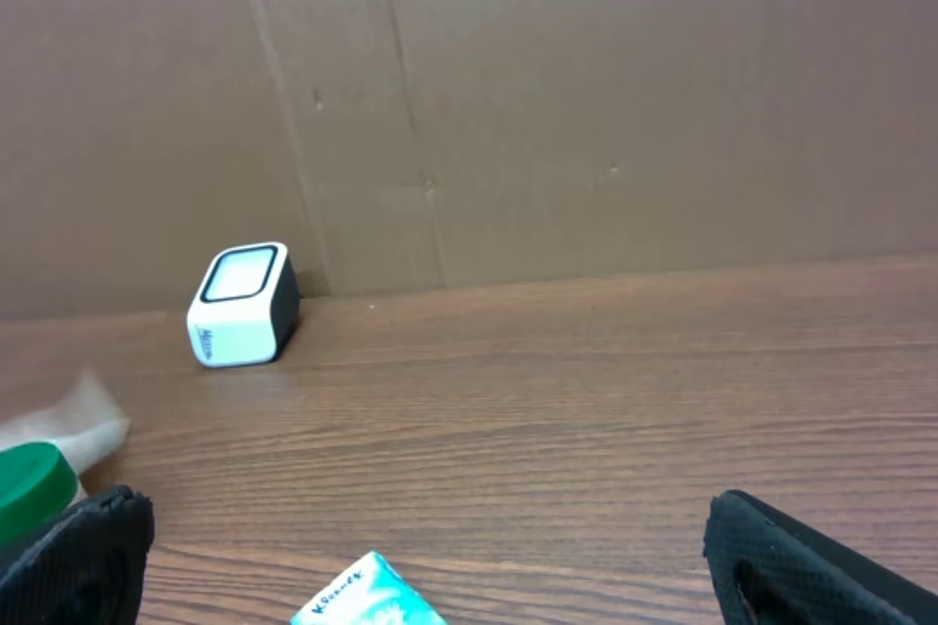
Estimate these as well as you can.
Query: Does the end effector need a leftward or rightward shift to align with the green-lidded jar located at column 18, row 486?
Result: Looks like left.
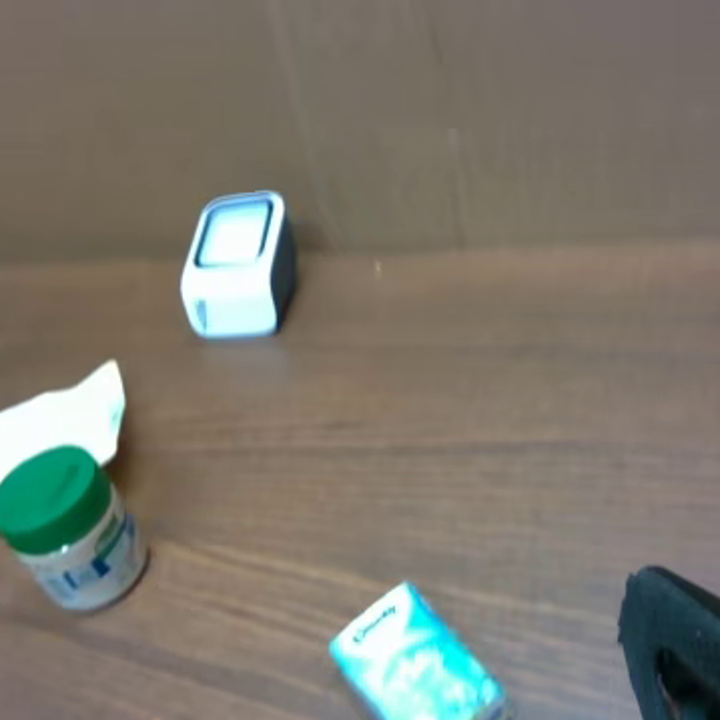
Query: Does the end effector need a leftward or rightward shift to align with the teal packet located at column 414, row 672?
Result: Looks like right.
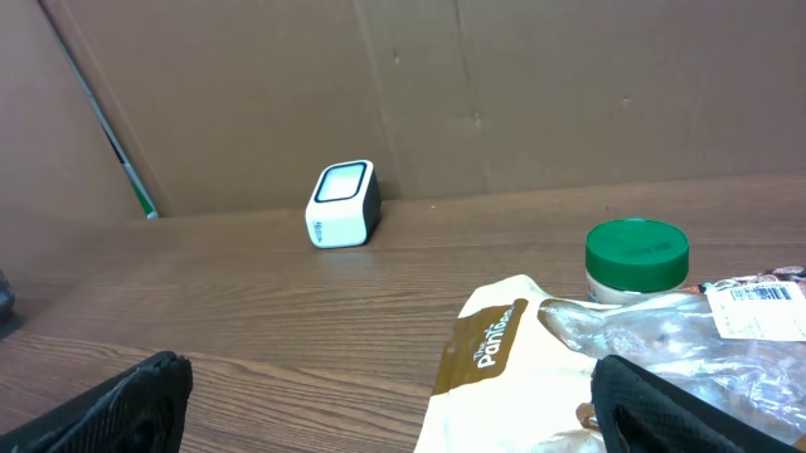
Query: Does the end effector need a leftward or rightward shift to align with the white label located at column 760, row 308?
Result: Looks like right.
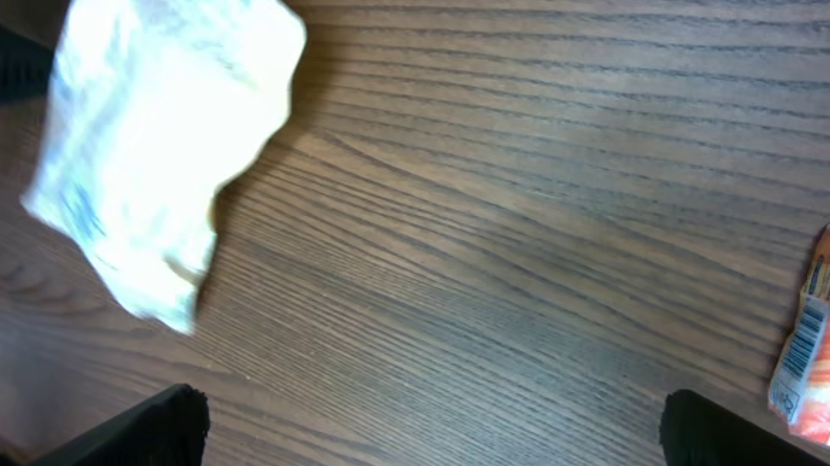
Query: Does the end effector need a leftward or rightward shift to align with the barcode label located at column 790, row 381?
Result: Looks like right.
